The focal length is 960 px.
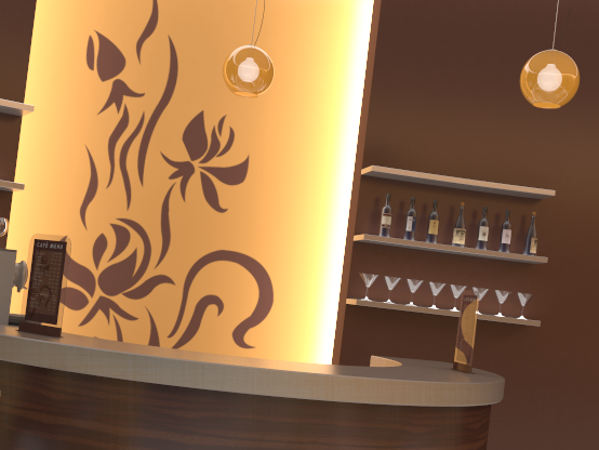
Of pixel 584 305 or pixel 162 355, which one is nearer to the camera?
pixel 162 355

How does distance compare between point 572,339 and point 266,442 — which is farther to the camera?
point 572,339

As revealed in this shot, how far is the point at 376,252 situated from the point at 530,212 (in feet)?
3.64

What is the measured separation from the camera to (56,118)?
21.3ft

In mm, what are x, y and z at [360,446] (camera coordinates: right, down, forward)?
(238, 862, 3694)

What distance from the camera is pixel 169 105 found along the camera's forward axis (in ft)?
22.2

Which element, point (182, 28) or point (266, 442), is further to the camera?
point (182, 28)

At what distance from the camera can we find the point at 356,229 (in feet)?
21.0

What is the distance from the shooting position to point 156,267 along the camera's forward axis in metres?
6.70

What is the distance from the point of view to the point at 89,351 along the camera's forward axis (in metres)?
3.54

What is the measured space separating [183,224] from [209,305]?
61 cm

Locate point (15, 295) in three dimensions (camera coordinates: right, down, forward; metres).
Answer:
(-1.89, 0.47, 6.37)

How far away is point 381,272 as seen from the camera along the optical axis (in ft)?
21.1

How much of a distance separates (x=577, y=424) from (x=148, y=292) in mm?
3092

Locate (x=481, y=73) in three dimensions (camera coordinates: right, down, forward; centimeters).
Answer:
(124, -103, 661)

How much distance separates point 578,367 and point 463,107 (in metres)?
1.94

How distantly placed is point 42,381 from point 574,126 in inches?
171

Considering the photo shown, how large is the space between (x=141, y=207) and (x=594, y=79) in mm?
3249

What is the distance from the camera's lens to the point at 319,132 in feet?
23.5

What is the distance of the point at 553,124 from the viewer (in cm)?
663

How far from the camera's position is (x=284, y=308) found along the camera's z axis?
23.0ft
